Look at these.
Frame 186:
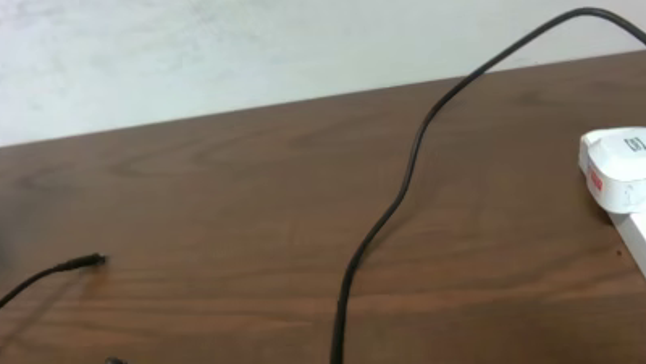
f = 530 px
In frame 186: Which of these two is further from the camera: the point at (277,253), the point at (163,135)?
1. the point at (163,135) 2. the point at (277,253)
1.
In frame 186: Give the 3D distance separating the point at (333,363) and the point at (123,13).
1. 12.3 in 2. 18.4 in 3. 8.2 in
2.
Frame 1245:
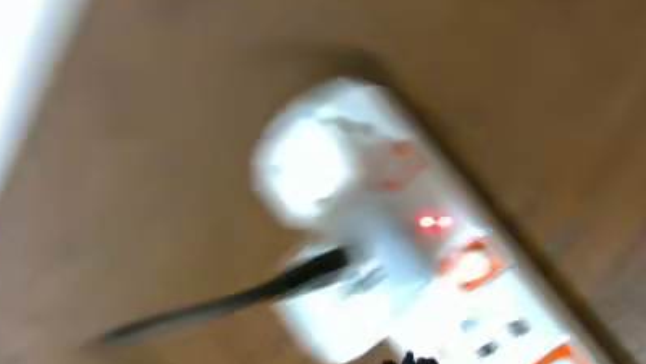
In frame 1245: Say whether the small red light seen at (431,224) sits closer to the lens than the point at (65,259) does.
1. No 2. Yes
2.
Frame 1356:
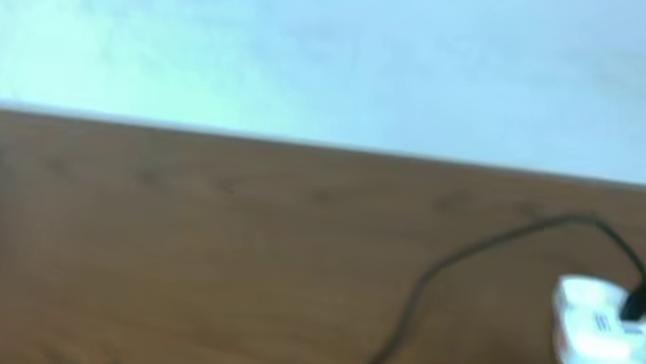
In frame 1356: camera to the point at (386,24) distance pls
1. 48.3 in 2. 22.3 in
2.
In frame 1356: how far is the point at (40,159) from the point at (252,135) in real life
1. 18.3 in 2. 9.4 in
2.
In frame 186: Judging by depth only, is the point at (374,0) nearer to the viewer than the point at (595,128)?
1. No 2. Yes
1.
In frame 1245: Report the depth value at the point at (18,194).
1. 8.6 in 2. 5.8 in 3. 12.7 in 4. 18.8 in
4.
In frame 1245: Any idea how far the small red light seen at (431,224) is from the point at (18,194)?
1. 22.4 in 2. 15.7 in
2.
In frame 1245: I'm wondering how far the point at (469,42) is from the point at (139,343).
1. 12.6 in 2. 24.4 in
1.
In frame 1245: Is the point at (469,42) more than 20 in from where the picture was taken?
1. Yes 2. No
2.
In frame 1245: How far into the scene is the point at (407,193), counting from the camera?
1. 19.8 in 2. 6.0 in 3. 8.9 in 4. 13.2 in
3.
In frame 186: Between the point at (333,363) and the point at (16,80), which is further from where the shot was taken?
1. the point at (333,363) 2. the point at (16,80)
2.
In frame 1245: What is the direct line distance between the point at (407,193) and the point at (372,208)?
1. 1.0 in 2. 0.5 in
1.
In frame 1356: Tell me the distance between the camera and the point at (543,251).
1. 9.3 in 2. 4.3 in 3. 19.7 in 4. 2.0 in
3.
